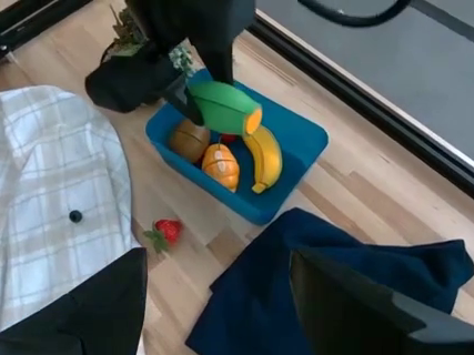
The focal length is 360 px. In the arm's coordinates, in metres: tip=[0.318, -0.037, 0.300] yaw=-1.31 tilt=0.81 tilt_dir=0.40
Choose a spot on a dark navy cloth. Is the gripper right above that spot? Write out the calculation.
Dark navy cloth: pixel (246, 337)
Spot straight below the gripper: (240, 338)
Offset right in the image ≈ 0.006 m
Offset up in the image ≈ 0.000 m
Image right, in the arm's axes = (cos(yaw), sin(yaw)) = (cos(-1.31), sin(-1.31)) = (0.258, -0.966)
Image up, in the arm's axes = (-sin(yaw), cos(yaw)) = (0.966, 0.258)
Move = offset right · image right + offset up · image up = 0.006 · (0.258, -0.966) + 0.000 · (0.966, 0.258) = (0.002, -0.006) m
Goal = tip + move = (0.318, -0.037) + (0.002, -0.006) = (0.320, -0.043) m
Distance to move = √(0.002² + (-0.006)²) = 0.006 m
Lined up (within 0.02 m)? 0.006 < 0.02, so yes
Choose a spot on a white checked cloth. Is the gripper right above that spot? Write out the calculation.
White checked cloth: pixel (42, 165)
Spot straight below the gripper: (240, 338)
Offset right in the image ≈ -0.248 m
Offset up in the image ≈ 0.212 m
Image right, in the arm's axes = (cos(yaw), sin(yaw)) = (cos(-1.31), sin(-1.31)) = (0.258, -0.966)
Image up, in the arm's axes = (-sin(yaw), cos(yaw)) = (0.966, 0.258)
Move = offset right · image right + offset up · image up = -0.248 · (0.258, -0.966) + 0.212 · (0.966, 0.258) = (0.141, 0.294) m
Goal = tip + move = (0.318, -0.037) + (0.141, 0.294) = (0.459, 0.257) m
Distance to move = √(0.141² + 0.294²) = 0.326 m
Lined up (within 0.02 m)? 0.326 ≥ 0.02, so no
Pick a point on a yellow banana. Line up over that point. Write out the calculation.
Yellow banana: pixel (262, 143)
Spot straight below the gripper: (240, 338)
Offset right in the image ≈ 0.038 m
Offset up in the image ≈ 0.222 m
Image right, in the arm's axes = (cos(yaw), sin(yaw)) = (cos(-1.31), sin(-1.31)) = (0.258, -0.966)
Image up, in the arm's axes = (-sin(yaw), cos(yaw)) = (0.966, 0.258)
Move = offset right · image right + offset up · image up = 0.038 · (0.258, -0.966) + 0.222 · (0.966, 0.258) = (0.224, 0.021) m
Goal = tip + move = (0.318, -0.037) + (0.224, 0.021) = (0.542, -0.016) m
Distance to move = √(0.224² + 0.021²) = 0.225 m
Lined up before the move (within 0.02 m)? 0.225 ≥ 0.02, so no
